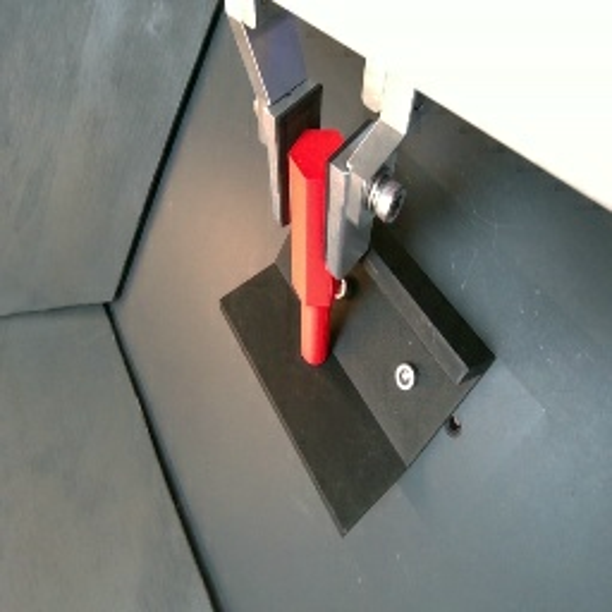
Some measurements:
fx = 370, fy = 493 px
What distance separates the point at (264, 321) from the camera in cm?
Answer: about 21.9 centimetres
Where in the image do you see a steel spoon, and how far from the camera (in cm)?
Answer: The camera can't see the steel spoon from here.
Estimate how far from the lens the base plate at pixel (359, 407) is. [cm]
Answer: about 19.7 centimetres
